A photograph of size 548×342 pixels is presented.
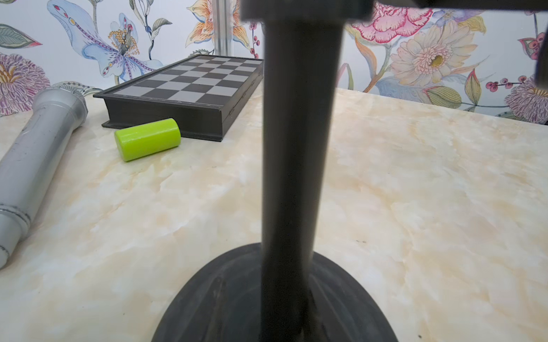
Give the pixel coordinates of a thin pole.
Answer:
(295, 156)

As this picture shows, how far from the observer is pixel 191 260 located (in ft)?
0.501

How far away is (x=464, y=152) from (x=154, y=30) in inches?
23.33

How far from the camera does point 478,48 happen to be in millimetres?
443

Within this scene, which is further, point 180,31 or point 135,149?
point 180,31

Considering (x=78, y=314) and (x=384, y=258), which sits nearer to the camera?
(x=78, y=314)

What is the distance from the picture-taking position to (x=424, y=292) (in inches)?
5.87

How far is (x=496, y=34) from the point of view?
0.424 meters

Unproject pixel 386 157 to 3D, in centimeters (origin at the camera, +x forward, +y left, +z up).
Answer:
(27.8, -12.9, 1.5)

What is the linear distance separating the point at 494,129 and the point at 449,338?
0.369 m

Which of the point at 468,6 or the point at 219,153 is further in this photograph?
the point at 219,153

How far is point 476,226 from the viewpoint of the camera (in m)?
0.198

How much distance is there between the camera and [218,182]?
0.716ft

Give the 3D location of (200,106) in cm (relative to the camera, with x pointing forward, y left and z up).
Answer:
(26.4, 8.4, 6.9)

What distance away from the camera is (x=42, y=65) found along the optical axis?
1.132 ft

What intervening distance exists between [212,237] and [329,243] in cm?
8.3

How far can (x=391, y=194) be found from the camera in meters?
0.223

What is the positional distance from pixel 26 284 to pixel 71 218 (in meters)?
0.049
